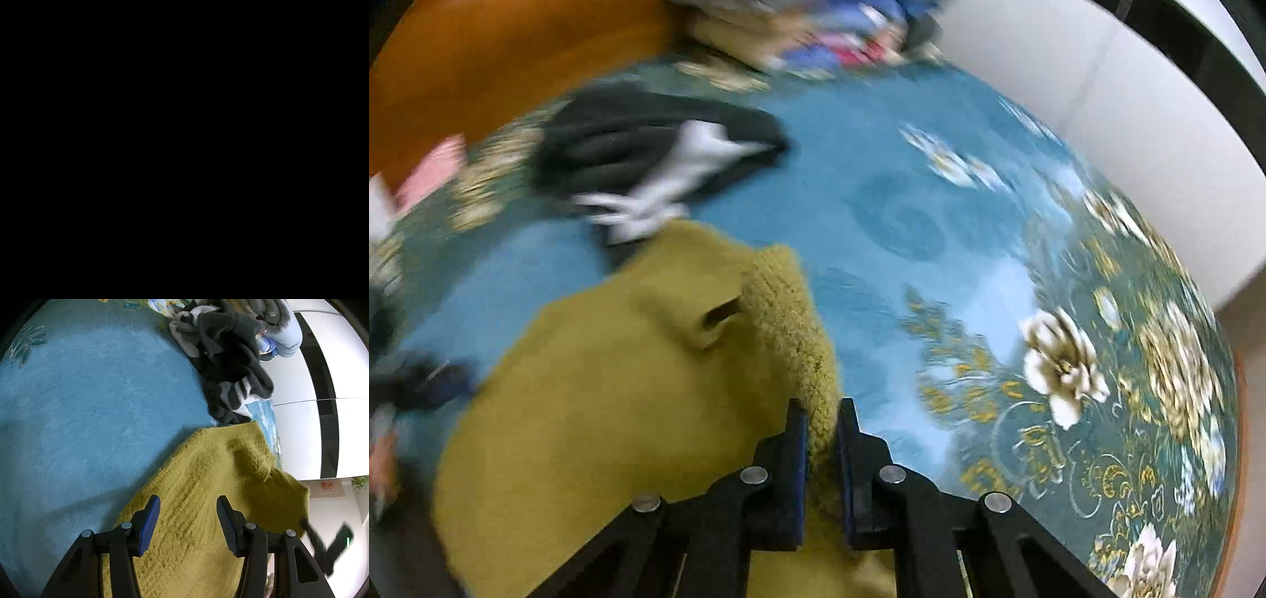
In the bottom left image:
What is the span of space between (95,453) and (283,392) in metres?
1.62

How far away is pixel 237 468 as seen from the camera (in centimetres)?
26.0

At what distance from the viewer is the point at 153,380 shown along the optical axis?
16.2 centimetres

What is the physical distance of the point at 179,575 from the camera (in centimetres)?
14.4

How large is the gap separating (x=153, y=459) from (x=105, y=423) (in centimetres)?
6.9

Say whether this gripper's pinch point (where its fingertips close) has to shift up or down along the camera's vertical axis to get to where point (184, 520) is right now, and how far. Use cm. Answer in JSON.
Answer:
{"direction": "down", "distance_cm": 4.0}

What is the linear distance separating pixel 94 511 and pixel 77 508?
0.02 m

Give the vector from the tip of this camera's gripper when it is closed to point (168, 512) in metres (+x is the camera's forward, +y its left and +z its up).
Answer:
(0.025, 0.020, -0.026)

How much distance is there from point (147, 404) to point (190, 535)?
0.17 m

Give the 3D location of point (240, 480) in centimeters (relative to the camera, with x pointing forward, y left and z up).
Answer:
(26.5, -10.6, -4.0)

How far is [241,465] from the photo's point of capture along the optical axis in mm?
259

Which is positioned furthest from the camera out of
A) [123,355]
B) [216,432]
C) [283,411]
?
[283,411]

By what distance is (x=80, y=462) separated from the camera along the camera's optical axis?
97mm

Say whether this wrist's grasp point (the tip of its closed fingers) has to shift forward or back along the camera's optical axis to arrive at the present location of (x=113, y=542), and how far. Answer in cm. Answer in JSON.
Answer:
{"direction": "back", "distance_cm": 7.3}

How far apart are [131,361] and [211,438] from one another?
163mm

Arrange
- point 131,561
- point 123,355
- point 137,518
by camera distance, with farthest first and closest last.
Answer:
point 123,355
point 137,518
point 131,561

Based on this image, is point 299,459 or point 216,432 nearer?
point 216,432

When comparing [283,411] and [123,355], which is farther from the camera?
[283,411]

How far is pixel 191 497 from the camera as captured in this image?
0.589ft

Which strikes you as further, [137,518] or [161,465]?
[161,465]

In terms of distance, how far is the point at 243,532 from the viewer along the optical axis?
7.0 cm

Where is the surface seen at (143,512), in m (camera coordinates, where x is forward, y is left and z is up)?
(0.090, 0.030, -0.036)

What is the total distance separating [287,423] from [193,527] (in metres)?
1.59

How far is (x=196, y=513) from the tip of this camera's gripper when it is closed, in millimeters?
62

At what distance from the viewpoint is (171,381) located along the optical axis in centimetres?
18.7

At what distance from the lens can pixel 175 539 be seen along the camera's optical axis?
153 mm

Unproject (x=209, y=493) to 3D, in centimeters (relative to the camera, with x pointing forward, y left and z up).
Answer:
(20.2, -3.4, -4.8)
